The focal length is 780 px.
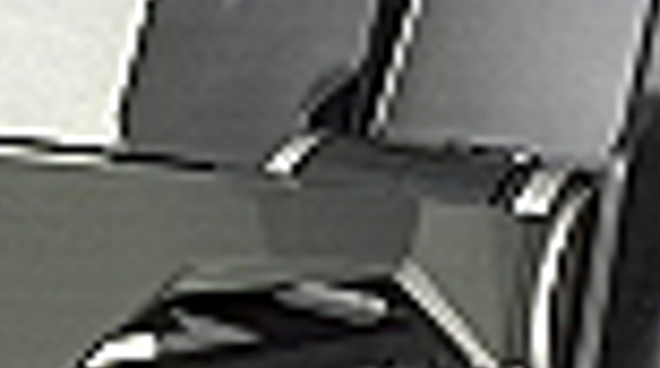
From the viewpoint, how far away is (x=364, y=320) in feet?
1.068

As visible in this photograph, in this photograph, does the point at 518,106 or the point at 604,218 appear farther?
the point at 518,106

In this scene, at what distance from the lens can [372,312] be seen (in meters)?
0.366

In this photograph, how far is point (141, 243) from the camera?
0.199 meters

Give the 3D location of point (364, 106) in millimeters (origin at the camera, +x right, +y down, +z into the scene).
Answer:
(25, -53, 539)

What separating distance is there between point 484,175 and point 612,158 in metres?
0.067

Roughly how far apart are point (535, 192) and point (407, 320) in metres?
0.092

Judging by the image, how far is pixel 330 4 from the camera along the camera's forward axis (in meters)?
0.560

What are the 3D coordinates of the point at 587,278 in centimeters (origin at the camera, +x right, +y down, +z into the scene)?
(12.8, 4.7, 37.1)

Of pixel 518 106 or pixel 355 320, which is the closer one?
pixel 355 320

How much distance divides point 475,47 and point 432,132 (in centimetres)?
6.6

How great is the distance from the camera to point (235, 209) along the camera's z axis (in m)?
0.216

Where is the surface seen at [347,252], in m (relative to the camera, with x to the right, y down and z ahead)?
(0.006, 0.023, 0.263)

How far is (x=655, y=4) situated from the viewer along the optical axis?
441 mm

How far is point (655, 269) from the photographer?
385mm

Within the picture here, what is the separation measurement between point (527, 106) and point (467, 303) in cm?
20.1

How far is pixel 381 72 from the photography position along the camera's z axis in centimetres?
54.5

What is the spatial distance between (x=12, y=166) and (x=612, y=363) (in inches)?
12.50

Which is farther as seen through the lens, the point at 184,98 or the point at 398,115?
the point at 184,98

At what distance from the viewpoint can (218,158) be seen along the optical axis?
0.589 m

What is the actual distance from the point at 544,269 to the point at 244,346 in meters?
0.152

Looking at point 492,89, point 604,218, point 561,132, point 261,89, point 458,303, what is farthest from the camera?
point 261,89

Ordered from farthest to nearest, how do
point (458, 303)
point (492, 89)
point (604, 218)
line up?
point (492, 89) > point (604, 218) > point (458, 303)
